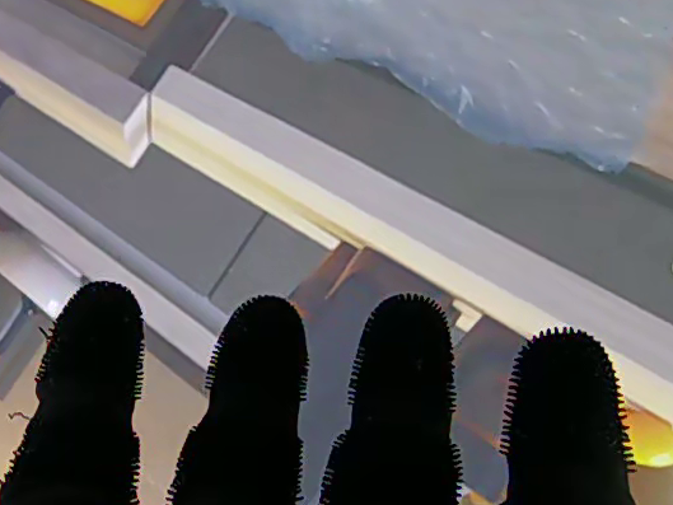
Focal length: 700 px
Operator: Is point (x=520, y=307) nearer to the point the photo was taken from than point (x=48, y=304)? Return a boolean.
Robot: true
Operator: Point (x=520, y=307) and point (x=168, y=8): distance (millimeters)? Reply in plain English.
Robot: 414 mm
Operator: Estimate how far point (x=57, y=215) lies from point (x=48, y=304) in the physical scene. In millimeters, please. Reply in plain English.
Robot: Approximately 85 mm.
